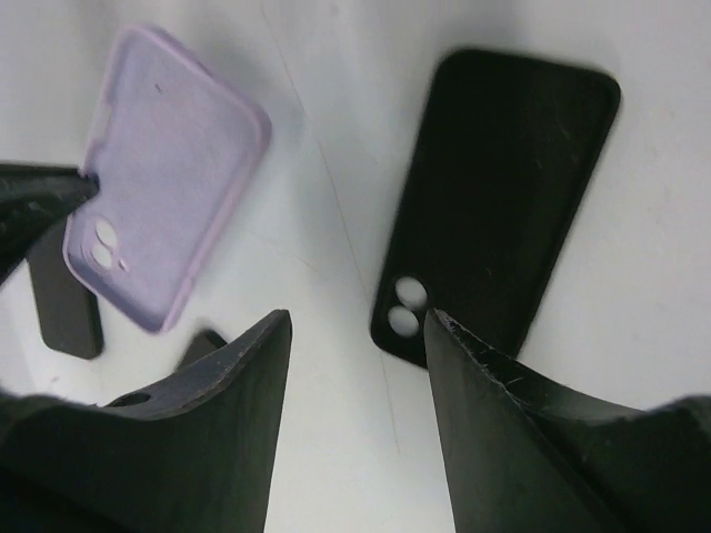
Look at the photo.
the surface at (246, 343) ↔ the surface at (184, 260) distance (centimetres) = 14
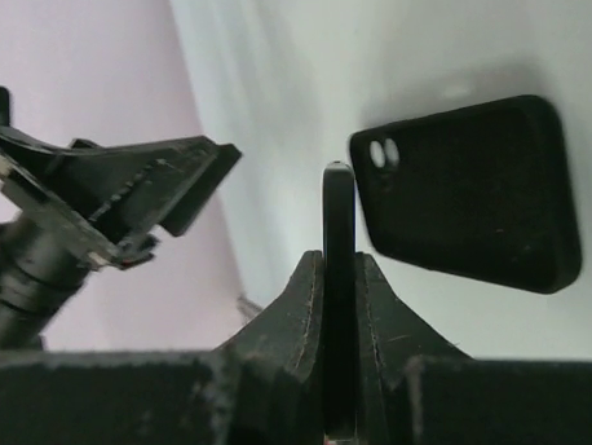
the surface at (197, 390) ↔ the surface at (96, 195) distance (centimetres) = 29
